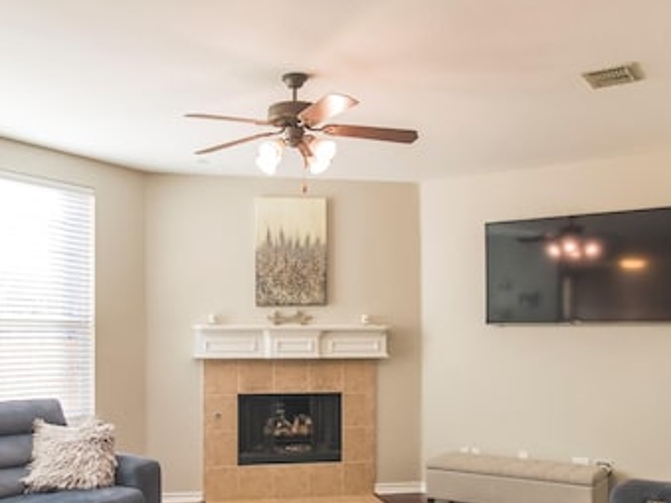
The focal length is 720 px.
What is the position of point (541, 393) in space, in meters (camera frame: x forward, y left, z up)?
(5.72, -1.61, -1.12)

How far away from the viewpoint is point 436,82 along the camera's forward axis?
382 centimetres

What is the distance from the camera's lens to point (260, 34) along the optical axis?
3.15 m

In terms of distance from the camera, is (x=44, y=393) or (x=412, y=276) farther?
(x=412, y=276)

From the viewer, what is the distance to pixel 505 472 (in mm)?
5205

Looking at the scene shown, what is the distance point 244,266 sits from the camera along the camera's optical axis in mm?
6068

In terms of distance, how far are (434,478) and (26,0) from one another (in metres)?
4.26

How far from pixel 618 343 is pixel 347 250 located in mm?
2253

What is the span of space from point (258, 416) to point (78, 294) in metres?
1.83

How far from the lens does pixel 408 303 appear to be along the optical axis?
249 inches

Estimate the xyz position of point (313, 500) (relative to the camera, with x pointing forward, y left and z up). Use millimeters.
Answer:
(5738, 180, -2024)

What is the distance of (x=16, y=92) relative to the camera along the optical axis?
152 inches

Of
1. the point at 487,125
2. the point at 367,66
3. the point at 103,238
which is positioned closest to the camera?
the point at 367,66

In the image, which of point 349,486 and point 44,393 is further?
point 349,486

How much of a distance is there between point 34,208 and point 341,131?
2707 millimetres

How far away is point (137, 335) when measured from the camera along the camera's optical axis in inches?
227

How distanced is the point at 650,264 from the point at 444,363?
1.79m

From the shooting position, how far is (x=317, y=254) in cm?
615

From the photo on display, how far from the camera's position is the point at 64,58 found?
3.39 m

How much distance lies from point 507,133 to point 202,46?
2.35m

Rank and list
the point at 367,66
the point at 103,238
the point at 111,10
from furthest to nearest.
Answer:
the point at 103,238, the point at 367,66, the point at 111,10

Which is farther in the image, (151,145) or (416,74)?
(151,145)

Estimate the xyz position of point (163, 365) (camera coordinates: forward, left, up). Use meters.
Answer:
(5.83, 1.43, -0.95)
